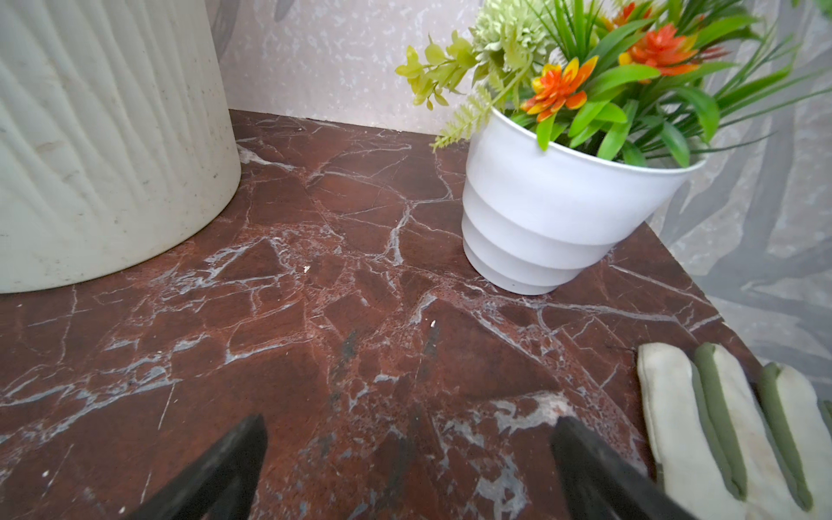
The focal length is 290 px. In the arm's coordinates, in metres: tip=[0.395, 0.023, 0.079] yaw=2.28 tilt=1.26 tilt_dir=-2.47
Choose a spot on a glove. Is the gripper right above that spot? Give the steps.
Glove: pixel (743, 459)
Spot straight below the gripper: (385, 480)
Offset right in the image ≈ 0.185 m
Offset up in the image ≈ 0.008 m
Image right, in the arm's axes = (cos(yaw), sin(yaw)) = (cos(2.28), sin(2.28)) = (-0.651, 0.759)
Image up, in the arm's axes = (-sin(yaw), cos(yaw)) = (-0.759, -0.651)
Move = offset right × image right + offset up × image up = 0.185 × (-0.651, 0.759) + 0.008 × (-0.759, -0.651) = (-0.127, 0.135) m
New position = tip + move = (0.395, 0.023) + (-0.127, 0.135) = (0.268, 0.158) m
Distance to move = √((-0.127)² + 0.135²) = 0.185 m
Lined up (within 0.02 m)? 0.185 ≥ 0.02, so no
